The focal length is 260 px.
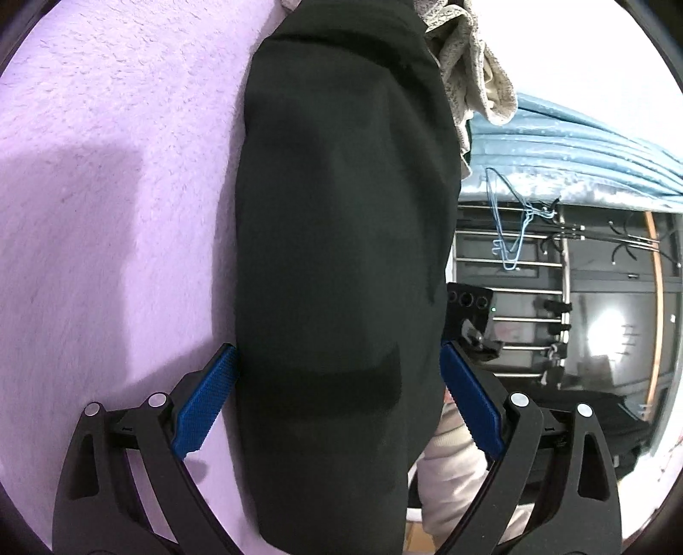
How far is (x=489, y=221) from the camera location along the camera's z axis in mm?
1052

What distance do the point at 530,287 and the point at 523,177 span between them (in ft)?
1.656

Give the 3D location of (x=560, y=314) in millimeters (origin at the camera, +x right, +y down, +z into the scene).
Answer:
(1023, 161, 886)

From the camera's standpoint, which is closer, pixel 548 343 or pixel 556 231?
pixel 556 231

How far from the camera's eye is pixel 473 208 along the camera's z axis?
1085 millimetres

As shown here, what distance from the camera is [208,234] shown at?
0.102 m

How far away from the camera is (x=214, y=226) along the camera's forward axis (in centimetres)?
10.4

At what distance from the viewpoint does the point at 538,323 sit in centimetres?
95.1

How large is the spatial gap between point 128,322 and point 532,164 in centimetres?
125.3

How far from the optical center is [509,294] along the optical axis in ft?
3.376

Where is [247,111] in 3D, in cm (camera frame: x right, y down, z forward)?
(-4.5, -8.4, 10.8)

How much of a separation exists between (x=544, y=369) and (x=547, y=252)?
0.552m

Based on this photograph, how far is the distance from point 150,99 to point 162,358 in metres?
0.098

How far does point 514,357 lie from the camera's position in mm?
972

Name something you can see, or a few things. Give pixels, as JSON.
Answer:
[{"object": "fuzzy lilac bed cover", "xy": [106, 191]}, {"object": "cream sleeve", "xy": [448, 465]}, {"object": "long black folded garment", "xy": [342, 256]}, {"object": "metal rack", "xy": [565, 270]}]

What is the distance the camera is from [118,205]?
0.062 metres

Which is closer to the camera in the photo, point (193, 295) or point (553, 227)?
point (193, 295)

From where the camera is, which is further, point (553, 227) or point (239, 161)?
point (553, 227)
